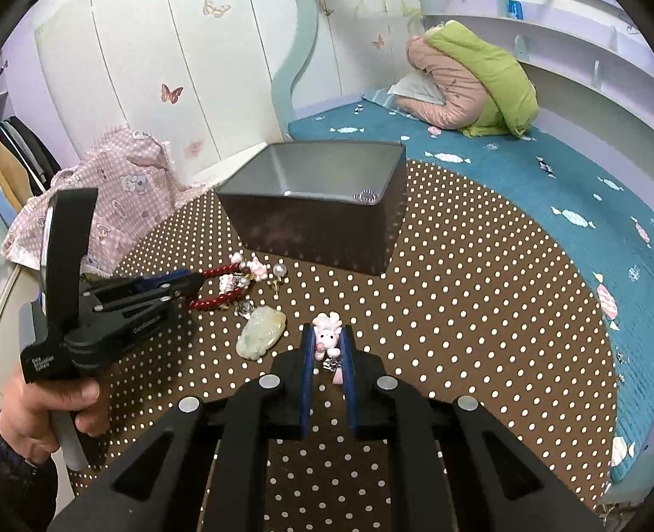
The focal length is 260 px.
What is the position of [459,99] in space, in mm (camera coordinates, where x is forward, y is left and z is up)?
(832, -556, 695)

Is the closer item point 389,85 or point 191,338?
point 191,338

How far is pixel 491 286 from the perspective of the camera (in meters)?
0.171

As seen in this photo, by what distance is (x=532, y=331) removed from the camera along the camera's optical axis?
0.456ft

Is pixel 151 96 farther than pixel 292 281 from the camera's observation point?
Yes

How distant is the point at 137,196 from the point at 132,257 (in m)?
0.753

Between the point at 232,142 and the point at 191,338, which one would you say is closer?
the point at 191,338

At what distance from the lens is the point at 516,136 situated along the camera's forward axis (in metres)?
0.881

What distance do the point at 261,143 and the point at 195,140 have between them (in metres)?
0.379

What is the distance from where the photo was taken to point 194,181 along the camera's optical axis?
3.948 ft

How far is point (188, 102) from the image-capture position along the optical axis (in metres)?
1.013

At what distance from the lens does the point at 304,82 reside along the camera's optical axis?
46.90 inches

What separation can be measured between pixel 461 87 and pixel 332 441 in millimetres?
1215

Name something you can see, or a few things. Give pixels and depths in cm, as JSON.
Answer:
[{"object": "teal bed", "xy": [538, 169], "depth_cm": 70.5}, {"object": "brown white-dotted cloth", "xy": [474, 313], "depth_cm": 16.2}, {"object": "open dark metal box", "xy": [317, 211], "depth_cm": 17.3}, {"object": "pink pig charm", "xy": [326, 334], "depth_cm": 13.0}]

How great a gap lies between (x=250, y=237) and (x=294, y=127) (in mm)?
1261

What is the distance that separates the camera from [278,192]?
0.933 feet

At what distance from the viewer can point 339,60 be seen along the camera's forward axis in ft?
3.821

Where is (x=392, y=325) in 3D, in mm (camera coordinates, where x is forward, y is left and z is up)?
(171, -45, -40)
